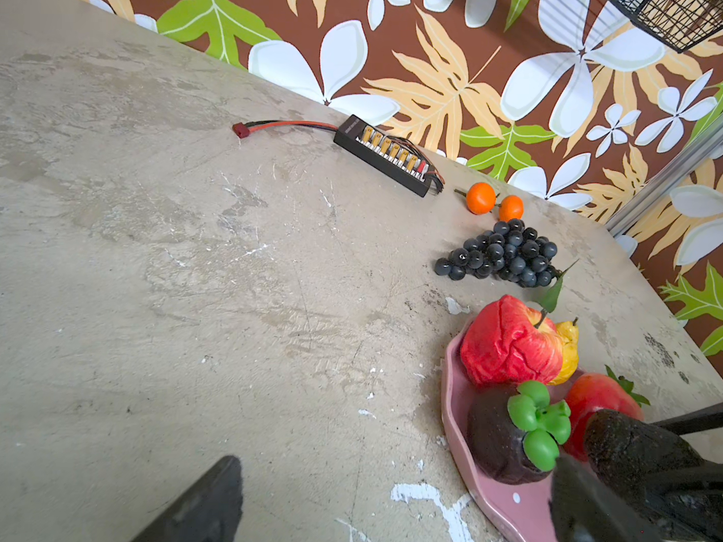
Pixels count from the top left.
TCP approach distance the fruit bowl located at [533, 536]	2.8in
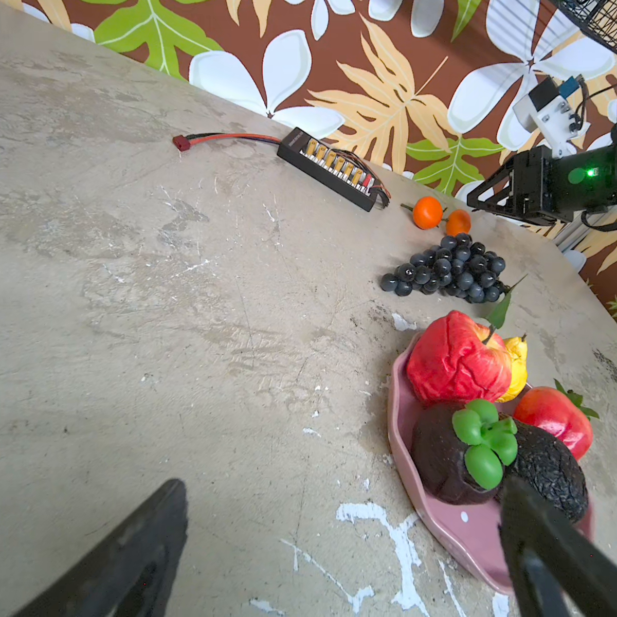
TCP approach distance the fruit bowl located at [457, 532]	3.1in
